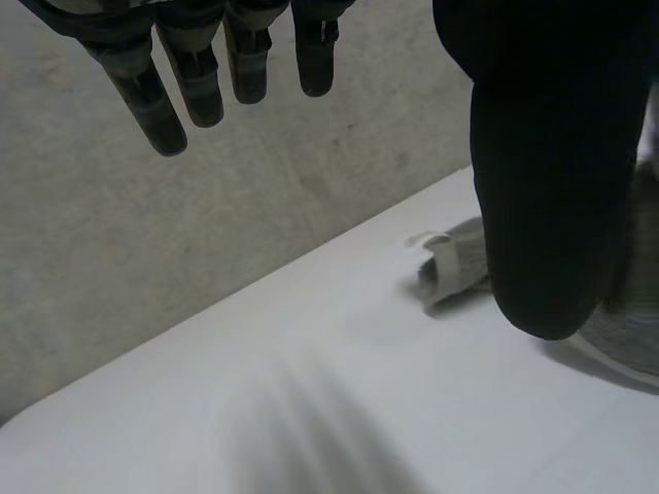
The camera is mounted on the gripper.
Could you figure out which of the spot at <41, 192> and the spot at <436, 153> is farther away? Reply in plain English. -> The spot at <436, 153>.
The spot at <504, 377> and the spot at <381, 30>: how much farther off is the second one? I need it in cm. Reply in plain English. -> That's about 42.9 cm.
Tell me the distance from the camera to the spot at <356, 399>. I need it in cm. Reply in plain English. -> 32.6 cm, roughly.
